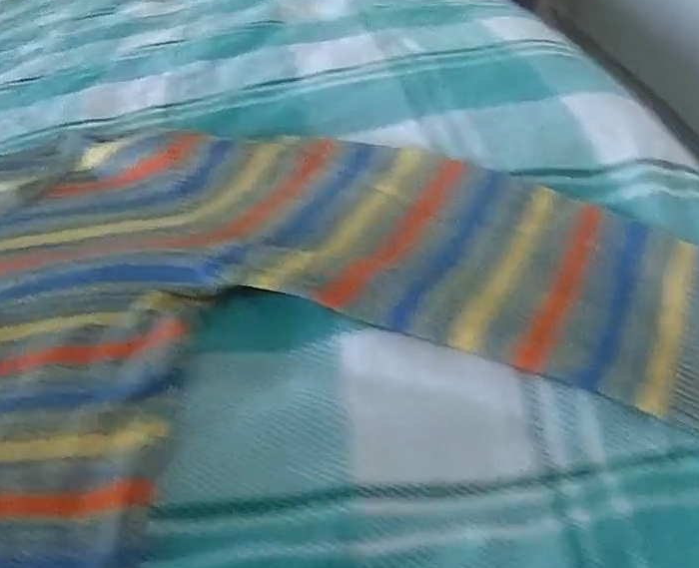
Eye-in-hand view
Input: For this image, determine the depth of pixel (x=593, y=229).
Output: approx. 30.2 cm
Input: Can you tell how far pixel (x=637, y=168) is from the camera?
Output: approx. 33.1 cm
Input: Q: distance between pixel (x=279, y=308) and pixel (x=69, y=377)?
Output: approx. 10.2 cm
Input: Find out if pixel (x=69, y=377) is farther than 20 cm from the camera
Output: yes
